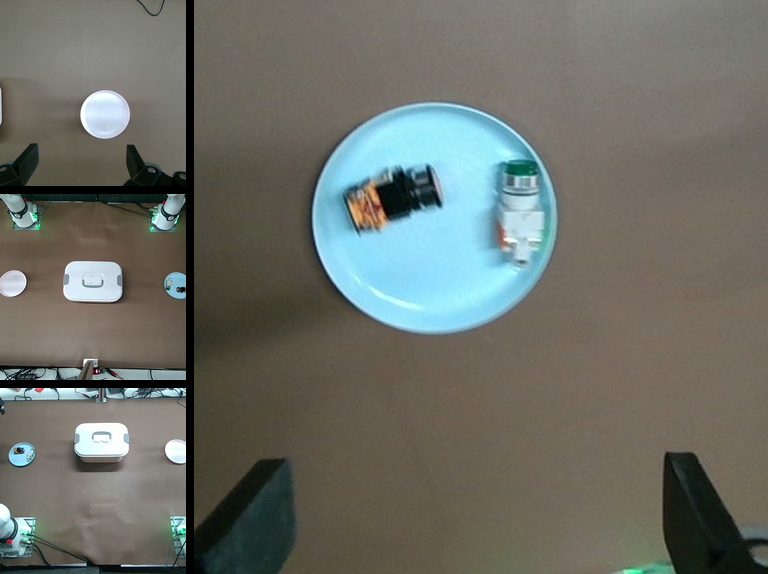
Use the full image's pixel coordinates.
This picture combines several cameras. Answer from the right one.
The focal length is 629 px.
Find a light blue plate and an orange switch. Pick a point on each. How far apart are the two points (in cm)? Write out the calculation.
Light blue plate: pixel (422, 296), depth ≈ 51.6 cm
Orange switch: pixel (388, 197), depth ≈ 46.7 cm
Offset across the image ≈ 8.0 cm
Depth offset = 51.6 - 46.7 = 4.9 cm
Distance = sqrt(offset across the image^2 + depth offset^2) = sqrt(8.0^2 + 4.9^2) = 9.4 cm
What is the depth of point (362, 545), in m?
0.59
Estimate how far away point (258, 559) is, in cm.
12.9
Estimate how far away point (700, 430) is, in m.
0.61
